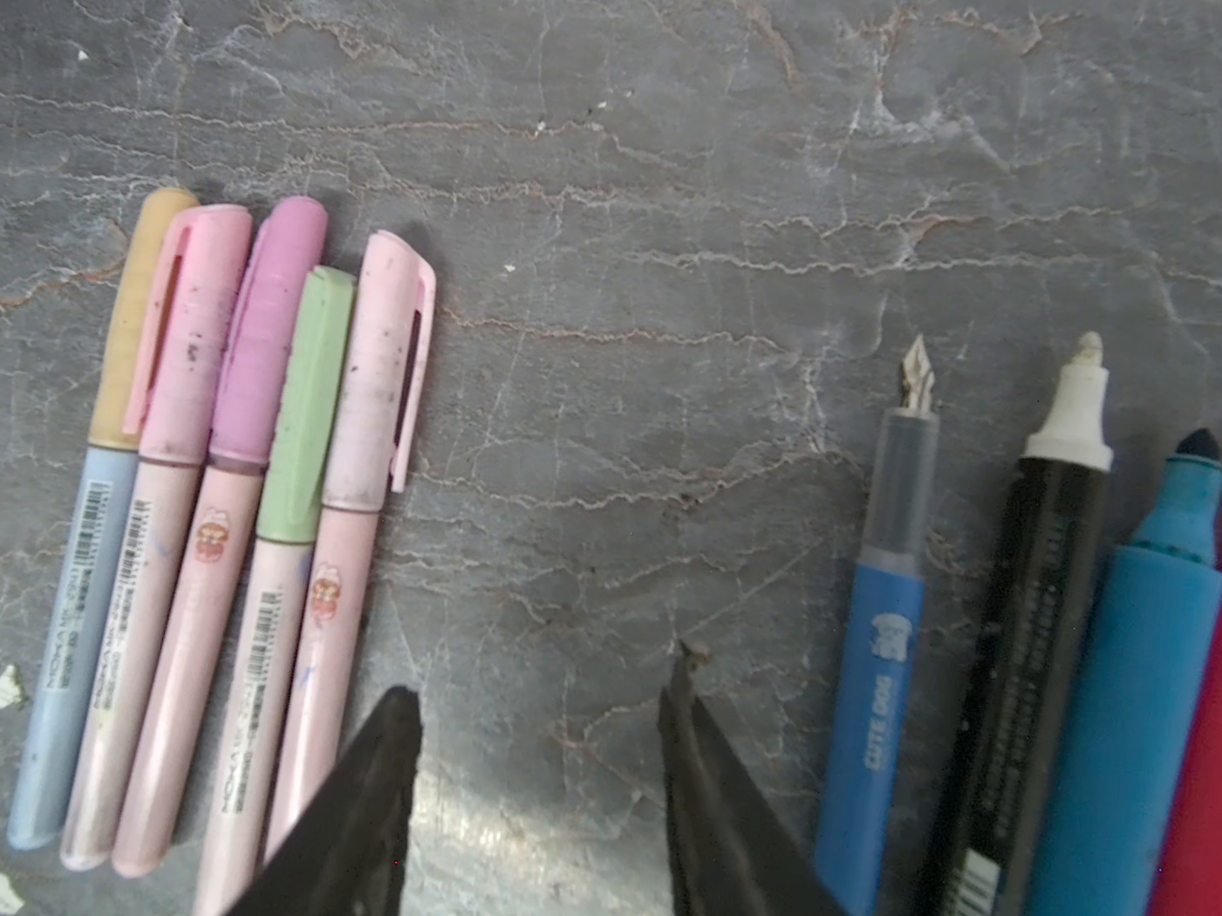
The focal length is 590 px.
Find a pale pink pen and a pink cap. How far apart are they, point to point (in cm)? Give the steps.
Pale pink pen: pixel (206, 246), depth ≈ 13.7 cm
Pink cap: pixel (293, 232), depth ≈ 13.8 cm
Offset in the image plane ≈ 2.0 cm
Depth offset = 13.8 - 13.7 = 0.1 cm
Straight-line distance = √(offset in the image plane² + depth offset²) = √(2.0² + 0.1²) = 2.0 cm
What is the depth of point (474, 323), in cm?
14.2
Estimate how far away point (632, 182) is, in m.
0.143
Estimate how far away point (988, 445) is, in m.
0.127
